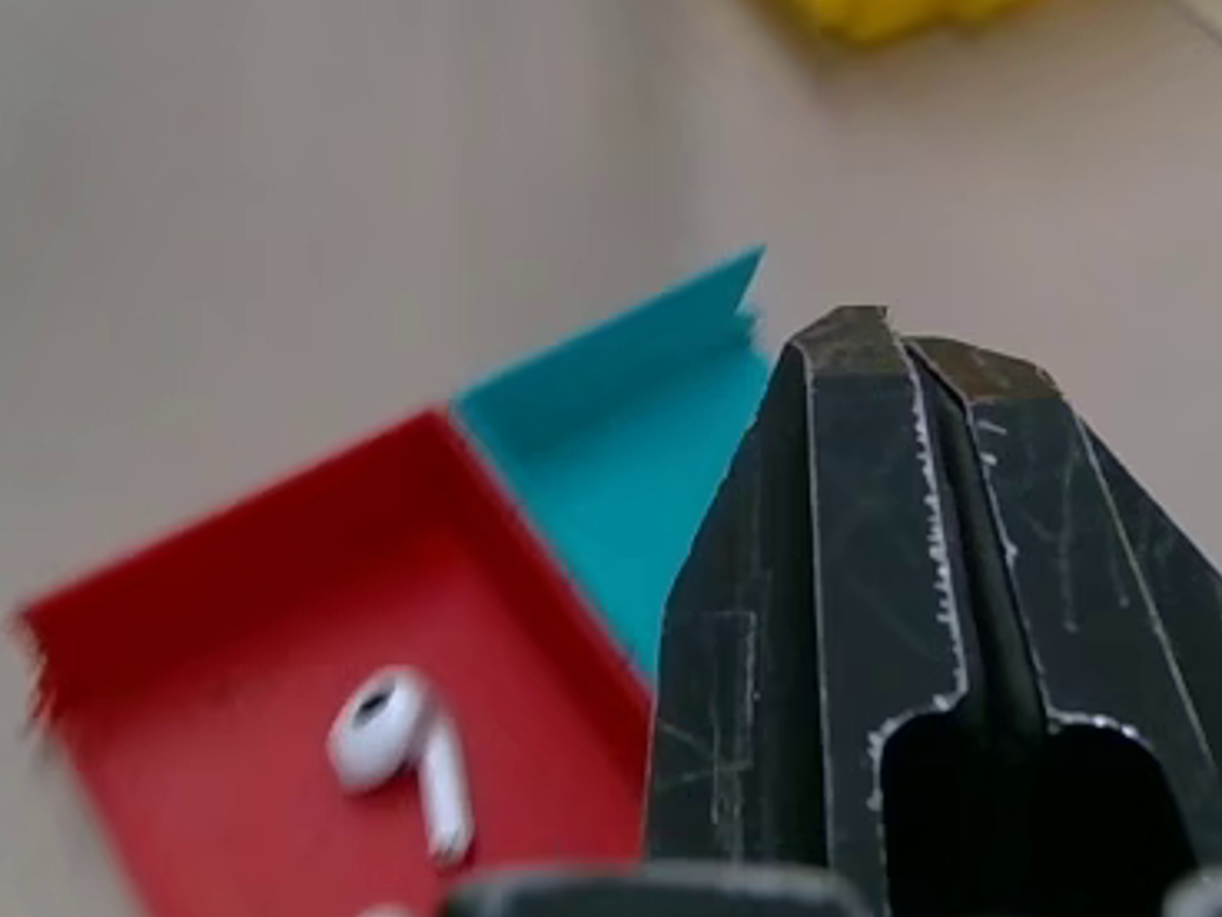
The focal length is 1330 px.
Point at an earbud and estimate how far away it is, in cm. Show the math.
Position in the image: (390, 725)
Edge pixels: (350, 702), (471, 806)
Size in the image = √((471 − 350)² + (806 − 702)²) = 160 px
True size ≈ 2.5 cm
Depth = focal length × true size / size in the image = 1330 × 2.5 / 160 = 20.8 cm
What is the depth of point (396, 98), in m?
0.310
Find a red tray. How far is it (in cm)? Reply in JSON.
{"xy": [204, 659], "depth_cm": 21.9}
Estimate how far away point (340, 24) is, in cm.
32.2
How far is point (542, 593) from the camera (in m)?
0.221
